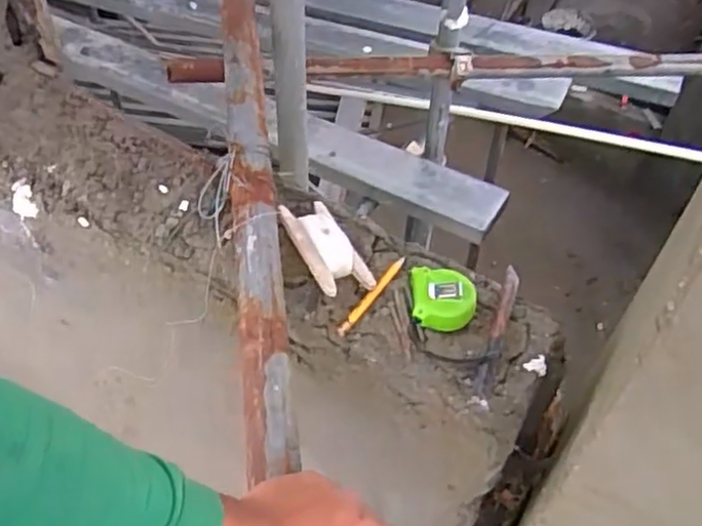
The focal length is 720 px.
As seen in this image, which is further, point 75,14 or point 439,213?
point 75,14

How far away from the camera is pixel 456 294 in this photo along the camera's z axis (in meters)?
0.743

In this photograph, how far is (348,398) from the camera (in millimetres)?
777

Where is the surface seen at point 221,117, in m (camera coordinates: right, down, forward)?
(-0.338, -0.379, 1.865)

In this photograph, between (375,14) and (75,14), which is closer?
(375,14)

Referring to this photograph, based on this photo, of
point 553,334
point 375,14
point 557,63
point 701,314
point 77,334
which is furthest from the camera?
point 375,14

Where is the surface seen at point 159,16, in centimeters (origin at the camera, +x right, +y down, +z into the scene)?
(-58.8, -75.7, 219.2)

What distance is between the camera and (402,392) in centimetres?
72.7

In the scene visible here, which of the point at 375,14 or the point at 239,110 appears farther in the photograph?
the point at 375,14

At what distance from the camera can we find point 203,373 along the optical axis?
3.302ft

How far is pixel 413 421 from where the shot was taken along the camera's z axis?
2.446 ft

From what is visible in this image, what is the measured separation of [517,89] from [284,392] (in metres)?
1.345

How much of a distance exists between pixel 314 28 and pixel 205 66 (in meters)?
0.786

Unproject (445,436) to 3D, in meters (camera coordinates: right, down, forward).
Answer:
(0.095, 0.173, 0.731)

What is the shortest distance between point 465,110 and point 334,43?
507mm

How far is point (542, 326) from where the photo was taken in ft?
2.514

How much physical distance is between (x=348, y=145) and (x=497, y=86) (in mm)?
400

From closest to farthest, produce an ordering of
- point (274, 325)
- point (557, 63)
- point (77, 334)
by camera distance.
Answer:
1. point (274, 325)
2. point (77, 334)
3. point (557, 63)

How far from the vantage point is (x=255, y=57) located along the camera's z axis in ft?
3.032

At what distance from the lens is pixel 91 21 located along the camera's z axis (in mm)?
2335

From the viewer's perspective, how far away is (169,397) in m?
1.023

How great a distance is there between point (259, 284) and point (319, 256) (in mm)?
78

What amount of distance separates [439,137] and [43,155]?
39.30 inches
